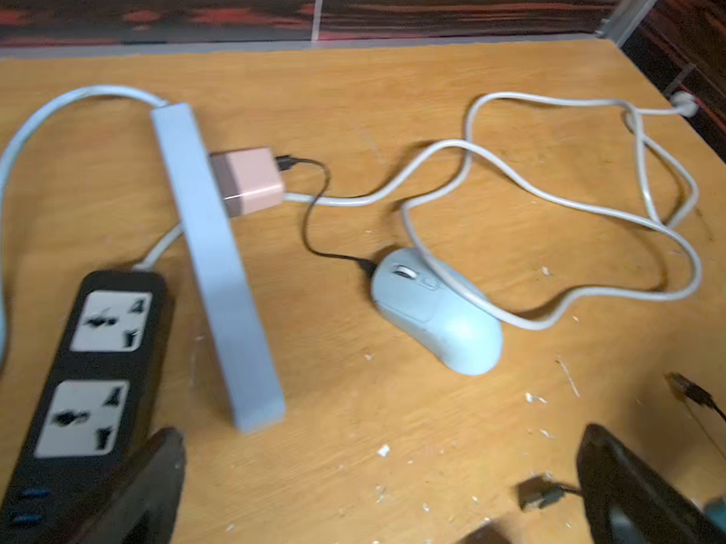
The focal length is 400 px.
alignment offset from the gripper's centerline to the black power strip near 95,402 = 0.148 m to the left, then 0.090 m down.
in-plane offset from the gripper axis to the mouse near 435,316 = 0.044 m to the right, then 0.094 m down.
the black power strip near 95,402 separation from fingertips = 0.193 m.
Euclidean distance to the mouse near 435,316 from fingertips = 0.188 m.
